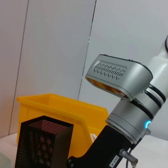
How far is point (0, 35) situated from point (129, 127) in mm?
367

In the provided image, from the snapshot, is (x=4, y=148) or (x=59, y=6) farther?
(x=59, y=6)

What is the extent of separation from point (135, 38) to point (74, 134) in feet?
1.765

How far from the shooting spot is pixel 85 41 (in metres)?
0.894

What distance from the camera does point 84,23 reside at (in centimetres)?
85.5

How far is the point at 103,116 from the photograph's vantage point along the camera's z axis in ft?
1.848

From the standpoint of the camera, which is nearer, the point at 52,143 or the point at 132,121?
the point at 132,121

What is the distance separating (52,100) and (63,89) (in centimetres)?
18.7

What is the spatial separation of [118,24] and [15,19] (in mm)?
475

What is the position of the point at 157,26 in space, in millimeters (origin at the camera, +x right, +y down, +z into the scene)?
(282, -222, 820)

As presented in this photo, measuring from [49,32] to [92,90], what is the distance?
0.355m

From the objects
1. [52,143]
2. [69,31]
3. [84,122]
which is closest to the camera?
[52,143]

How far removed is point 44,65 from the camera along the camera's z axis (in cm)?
66.4

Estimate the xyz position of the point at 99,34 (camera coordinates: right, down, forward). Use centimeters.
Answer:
(6.5, -21.0, 90.4)

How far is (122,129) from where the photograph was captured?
0.912ft

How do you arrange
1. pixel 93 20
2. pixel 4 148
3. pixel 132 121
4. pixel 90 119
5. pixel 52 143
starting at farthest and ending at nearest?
pixel 93 20, pixel 90 119, pixel 4 148, pixel 52 143, pixel 132 121

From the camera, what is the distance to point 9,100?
562mm

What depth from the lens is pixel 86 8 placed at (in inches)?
33.14

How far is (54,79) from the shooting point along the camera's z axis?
0.731 metres

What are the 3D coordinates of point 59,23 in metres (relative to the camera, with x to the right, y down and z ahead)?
(-0.078, -0.197, 0.693)

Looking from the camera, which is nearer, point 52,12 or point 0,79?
point 0,79

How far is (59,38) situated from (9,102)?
27.2cm

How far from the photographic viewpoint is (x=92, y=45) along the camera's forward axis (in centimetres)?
91.6
